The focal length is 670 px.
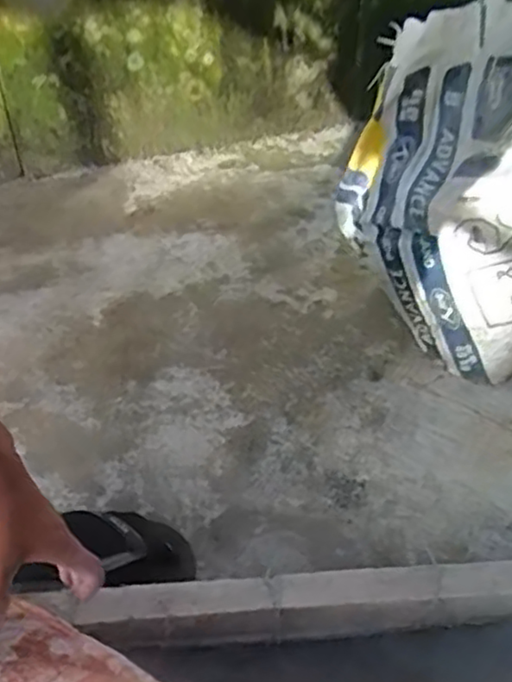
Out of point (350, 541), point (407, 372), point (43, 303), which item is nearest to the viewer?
point (350, 541)

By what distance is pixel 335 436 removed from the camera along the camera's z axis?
0.915 meters

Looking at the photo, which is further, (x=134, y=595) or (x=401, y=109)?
(x=401, y=109)

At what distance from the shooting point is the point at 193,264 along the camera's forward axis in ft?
4.036

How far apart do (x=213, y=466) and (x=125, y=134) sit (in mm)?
868

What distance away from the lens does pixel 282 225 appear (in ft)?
4.345

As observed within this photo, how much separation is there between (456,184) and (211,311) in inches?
16.59

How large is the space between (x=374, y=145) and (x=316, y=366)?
0.318m

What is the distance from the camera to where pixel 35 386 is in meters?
0.983

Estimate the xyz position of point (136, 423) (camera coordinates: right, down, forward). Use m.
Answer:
(-0.165, 0.117, 0.924)

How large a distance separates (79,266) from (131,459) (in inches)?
18.41

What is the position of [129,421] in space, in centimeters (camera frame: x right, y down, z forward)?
(-17.7, 11.4, 93.0)

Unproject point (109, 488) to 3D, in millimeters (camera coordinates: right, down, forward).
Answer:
(-189, 190, 844)

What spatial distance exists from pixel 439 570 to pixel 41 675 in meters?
0.413

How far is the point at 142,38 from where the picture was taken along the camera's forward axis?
1.364 meters

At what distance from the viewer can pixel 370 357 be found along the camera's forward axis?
1045 mm

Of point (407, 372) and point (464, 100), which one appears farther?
point (407, 372)

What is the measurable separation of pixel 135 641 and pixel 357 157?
725 millimetres

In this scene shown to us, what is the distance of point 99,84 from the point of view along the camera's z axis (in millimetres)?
1397

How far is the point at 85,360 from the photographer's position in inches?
40.39

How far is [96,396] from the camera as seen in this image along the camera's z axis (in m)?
0.962

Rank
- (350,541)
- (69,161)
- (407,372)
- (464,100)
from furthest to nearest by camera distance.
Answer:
(69,161), (407,372), (464,100), (350,541)

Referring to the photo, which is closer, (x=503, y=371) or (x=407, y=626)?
(x=407, y=626)
